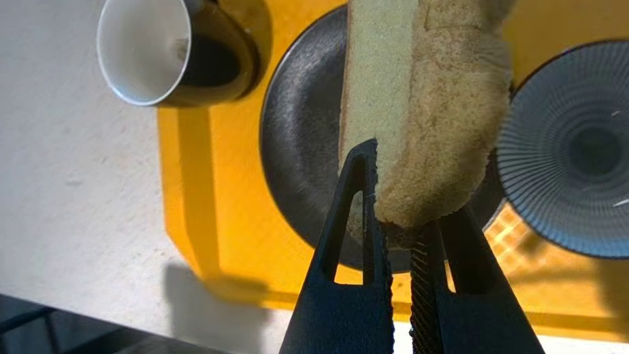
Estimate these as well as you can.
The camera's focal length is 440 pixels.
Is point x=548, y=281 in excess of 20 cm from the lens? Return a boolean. true
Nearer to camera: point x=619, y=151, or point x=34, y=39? point x=619, y=151
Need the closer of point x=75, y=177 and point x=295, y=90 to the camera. point x=295, y=90
